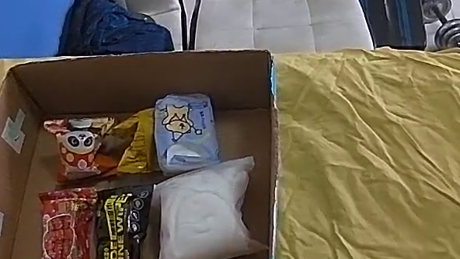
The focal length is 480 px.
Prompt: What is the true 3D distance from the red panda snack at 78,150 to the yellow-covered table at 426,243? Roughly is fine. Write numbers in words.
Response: four hundred nineteen millimetres

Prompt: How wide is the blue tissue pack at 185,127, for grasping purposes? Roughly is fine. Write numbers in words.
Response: seventy-two millimetres

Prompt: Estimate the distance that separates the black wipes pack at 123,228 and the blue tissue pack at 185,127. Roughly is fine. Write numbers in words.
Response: one hundred thirty-five millimetres

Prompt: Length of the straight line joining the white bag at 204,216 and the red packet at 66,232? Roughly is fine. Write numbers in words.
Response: one hundred sixty-eight millimetres

